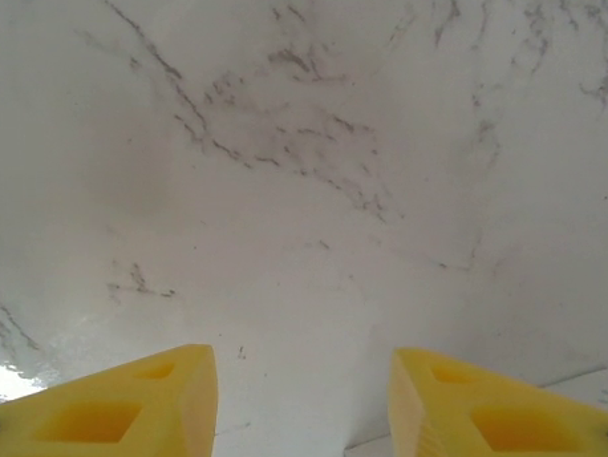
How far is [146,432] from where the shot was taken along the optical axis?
0.064 meters

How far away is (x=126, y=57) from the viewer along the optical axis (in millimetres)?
104

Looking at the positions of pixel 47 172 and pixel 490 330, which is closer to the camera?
pixel 47 172

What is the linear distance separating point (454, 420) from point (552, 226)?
0.384 feet

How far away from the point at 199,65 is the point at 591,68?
11.8 cm

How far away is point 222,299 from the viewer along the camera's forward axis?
12.7 centimetres

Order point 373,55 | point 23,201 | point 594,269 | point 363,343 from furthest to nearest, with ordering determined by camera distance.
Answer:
point 594,269 > point 363,343 > point 373,55 > point 23,201

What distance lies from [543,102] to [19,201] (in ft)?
0.457

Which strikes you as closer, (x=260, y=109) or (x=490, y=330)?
(x=260, y=109)

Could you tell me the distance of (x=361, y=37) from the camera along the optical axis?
123 millimetres

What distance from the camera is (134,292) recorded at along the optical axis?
0.118 m

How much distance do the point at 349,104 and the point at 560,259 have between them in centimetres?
9.4

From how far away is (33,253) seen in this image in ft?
0.353

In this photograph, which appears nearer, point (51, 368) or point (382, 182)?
point (51, 368)

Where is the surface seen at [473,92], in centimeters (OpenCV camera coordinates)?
(4.6, -3.7, 13.9)

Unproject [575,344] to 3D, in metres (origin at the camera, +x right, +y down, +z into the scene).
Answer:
(0.096, 0.041, 0.184)

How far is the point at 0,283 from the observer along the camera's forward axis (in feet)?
0.350

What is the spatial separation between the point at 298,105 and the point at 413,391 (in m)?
0.071

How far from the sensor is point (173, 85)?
10.9 cm

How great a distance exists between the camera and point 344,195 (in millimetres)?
132

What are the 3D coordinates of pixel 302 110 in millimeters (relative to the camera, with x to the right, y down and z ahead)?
(0, -28, 122)

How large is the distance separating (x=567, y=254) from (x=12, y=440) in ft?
0.537

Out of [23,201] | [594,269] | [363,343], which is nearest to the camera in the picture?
[23,201]
